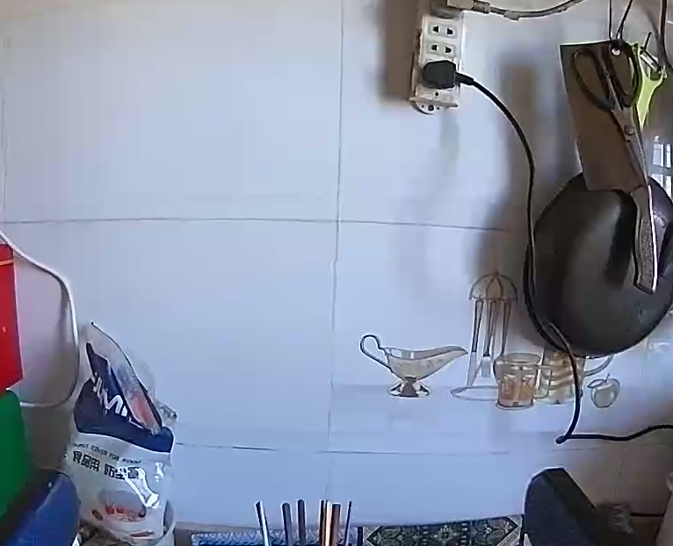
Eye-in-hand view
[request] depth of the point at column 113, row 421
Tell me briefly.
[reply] Maybe 53.3 centimetres.
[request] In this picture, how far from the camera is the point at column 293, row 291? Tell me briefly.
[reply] 64.1 centimetres, roughly.
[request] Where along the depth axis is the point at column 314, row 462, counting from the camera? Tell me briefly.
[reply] Around 67.2 centimetres.
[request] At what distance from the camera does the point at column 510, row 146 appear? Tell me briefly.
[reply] 62.3 centimetres.
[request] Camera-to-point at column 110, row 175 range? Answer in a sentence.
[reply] It's roughly 61.5 centimetres from the lens.
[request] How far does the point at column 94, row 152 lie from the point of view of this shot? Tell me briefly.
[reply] Somewhere near 61.0 centimetres.
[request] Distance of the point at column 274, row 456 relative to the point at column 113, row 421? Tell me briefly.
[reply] Close to 22.5 centimetres.
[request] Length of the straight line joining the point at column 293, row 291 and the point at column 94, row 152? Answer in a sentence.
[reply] I get 30.4 centimetres.
